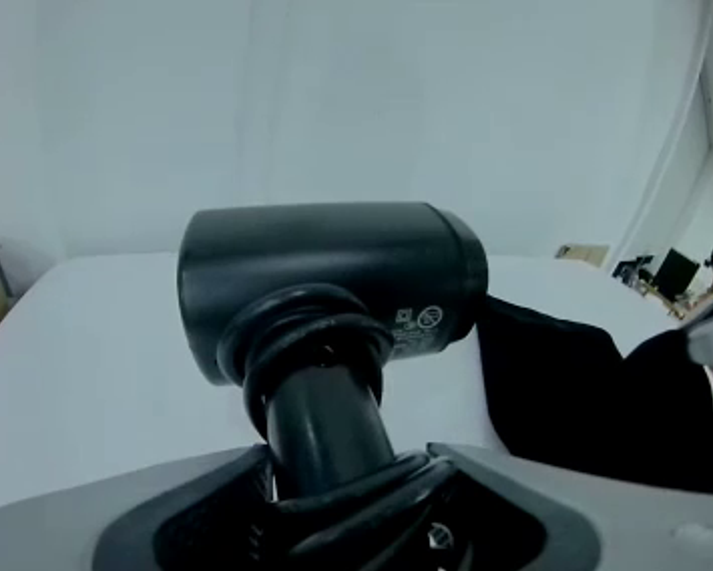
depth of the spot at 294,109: 38 cm
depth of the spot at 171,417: 19 cm
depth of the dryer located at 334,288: 11 cm
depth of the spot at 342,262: 12 cm
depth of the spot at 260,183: 41 cm
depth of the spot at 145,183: 33 cm
